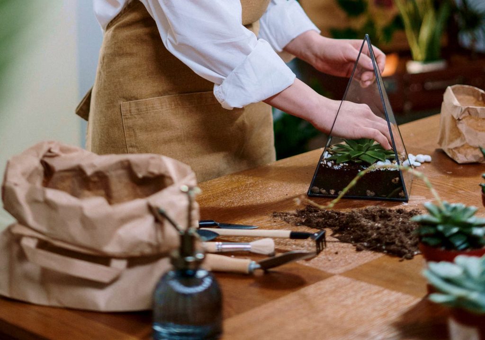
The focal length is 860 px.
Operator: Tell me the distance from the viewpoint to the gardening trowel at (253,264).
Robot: around 3.8ft
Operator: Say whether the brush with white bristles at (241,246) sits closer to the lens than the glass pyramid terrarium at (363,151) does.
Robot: yes
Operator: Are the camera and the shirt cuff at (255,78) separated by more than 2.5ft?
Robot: yes
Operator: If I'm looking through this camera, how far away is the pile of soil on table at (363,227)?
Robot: around 4.3ft
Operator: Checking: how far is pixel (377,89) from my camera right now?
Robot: around 4.8ft
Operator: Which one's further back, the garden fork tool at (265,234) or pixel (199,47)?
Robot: pixel (199,47)
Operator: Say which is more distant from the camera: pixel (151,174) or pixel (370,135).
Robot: pixel (370,135)
